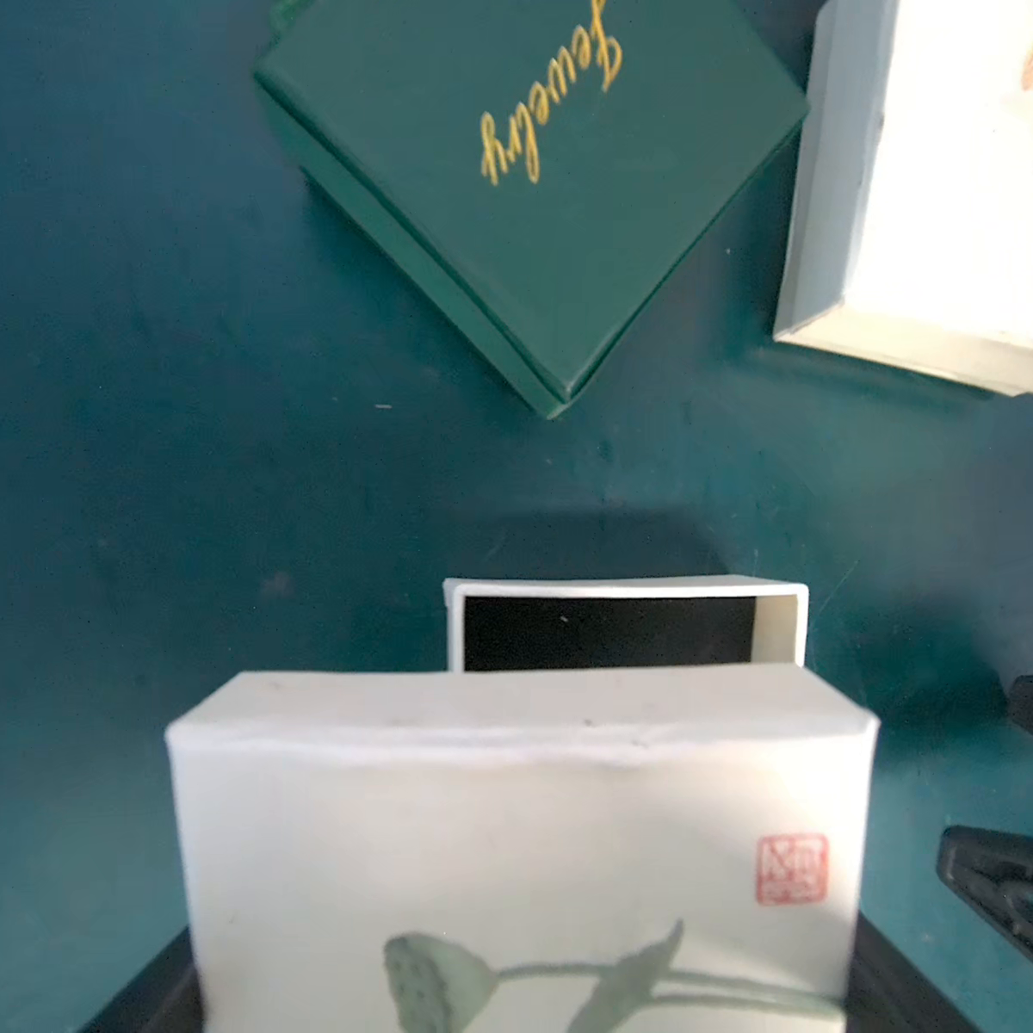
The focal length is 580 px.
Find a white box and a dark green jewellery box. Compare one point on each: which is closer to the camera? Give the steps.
White box: pixel (533, 851), depth ~ 6.4 cm
Dark green jewellery box: pixel (533, 141), depth ~ 11.7 cm
Comparison: 6.4 < 11.7
Closer to the camera: white box
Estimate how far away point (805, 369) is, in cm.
16.6
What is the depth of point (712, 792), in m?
0.06
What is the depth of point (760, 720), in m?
0.07
